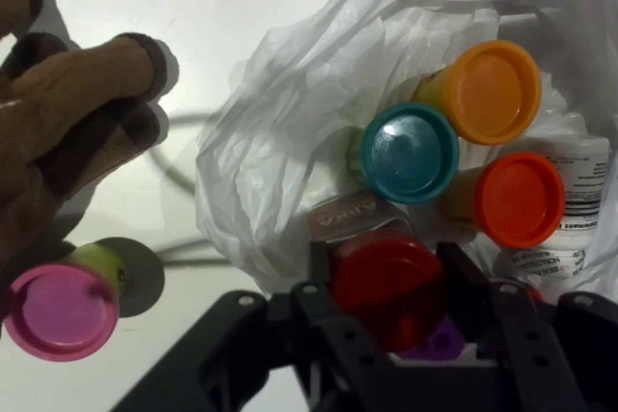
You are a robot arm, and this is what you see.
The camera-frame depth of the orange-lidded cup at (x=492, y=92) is 22cm.
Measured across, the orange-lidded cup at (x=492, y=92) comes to 5cm.
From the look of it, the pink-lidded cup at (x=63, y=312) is 21cm from the camera.
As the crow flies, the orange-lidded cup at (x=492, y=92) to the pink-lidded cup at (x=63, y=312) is 24cm.
